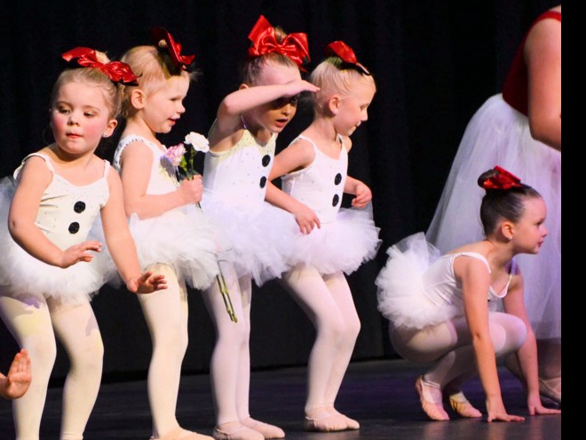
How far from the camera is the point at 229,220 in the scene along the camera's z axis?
7768mm

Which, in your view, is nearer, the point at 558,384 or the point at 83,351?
the point at 83,351

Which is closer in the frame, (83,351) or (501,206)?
(83,351)

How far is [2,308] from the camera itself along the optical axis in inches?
264

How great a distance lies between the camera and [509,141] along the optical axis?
845cm

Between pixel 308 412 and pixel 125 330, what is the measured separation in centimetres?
384

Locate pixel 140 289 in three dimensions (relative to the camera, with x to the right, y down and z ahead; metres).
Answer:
(-0.39, 0.18, 6.57)

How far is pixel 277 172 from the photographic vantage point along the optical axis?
8298 mm

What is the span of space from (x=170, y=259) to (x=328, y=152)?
150cm

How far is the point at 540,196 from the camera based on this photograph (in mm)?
8393

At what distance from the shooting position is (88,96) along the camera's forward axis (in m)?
6.77

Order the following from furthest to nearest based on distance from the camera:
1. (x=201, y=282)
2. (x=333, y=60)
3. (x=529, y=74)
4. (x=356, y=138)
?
1. (x=356, y=138)
2. (x=333, y=60)
3. (x=201, y=282)
4. (x=529, y=74)

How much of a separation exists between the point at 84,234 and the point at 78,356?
0.33m

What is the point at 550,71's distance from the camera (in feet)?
19.5

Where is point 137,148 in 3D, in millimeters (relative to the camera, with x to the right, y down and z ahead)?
(-443, -204, 7232)

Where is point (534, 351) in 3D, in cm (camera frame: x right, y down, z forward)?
(82, 45, 867)

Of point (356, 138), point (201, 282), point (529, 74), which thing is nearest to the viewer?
point (529, 74)

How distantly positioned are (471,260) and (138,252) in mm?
1710

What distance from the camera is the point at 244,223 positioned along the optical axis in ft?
25.6

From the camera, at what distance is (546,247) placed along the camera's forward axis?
28.5 ft

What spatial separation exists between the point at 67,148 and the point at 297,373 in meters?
5.99

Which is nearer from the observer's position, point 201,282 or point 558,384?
point 201,282

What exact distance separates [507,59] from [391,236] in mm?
1174
